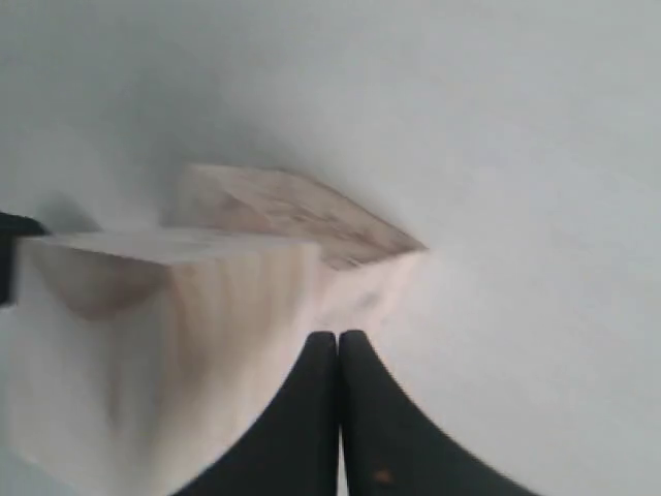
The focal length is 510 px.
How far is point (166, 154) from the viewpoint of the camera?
31.2cm

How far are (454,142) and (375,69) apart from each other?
53 mm

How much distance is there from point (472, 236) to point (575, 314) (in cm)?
4.9

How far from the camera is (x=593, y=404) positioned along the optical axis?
19.5 centimetres

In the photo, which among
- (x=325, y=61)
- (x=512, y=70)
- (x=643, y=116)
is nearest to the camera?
(x=643, y=116)

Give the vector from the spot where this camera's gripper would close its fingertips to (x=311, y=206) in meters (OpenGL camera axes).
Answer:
(-0.009, 0.043, -0.098)

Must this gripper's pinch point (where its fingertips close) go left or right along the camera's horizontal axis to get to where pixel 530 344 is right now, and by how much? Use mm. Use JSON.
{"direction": "right", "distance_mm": 79}

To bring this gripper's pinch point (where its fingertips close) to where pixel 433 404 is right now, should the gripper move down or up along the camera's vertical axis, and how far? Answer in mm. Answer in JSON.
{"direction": "down", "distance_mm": 45}

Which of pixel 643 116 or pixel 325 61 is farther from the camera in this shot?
pixel 325 61

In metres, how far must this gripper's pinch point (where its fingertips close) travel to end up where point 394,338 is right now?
0.121

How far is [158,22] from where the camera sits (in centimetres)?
31.7

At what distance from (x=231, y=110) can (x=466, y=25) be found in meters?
0.133

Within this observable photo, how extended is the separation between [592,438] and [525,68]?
14.6 centimetres

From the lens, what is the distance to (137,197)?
0.326 m

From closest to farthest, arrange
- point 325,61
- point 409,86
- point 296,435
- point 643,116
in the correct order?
point 296,435
point 643,116
point 409,86
point 325,61

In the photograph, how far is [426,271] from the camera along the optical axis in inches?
8.94

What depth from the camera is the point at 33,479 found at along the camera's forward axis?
39.6 cm

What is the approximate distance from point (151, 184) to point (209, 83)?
2.93 inches

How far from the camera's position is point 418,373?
0.230m

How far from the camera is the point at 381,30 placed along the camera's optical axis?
0.779 ft

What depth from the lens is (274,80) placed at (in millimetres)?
270

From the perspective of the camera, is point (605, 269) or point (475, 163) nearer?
point (605, 269)

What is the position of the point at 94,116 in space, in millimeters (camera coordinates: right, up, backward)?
(-159, 76, -349)

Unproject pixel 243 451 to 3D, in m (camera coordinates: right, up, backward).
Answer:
(-0.012, -0.031, -0.072)

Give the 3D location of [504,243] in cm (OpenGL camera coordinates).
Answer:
(7.2, -0.6, -20.9)

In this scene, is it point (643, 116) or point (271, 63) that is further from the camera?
point (271, 63)
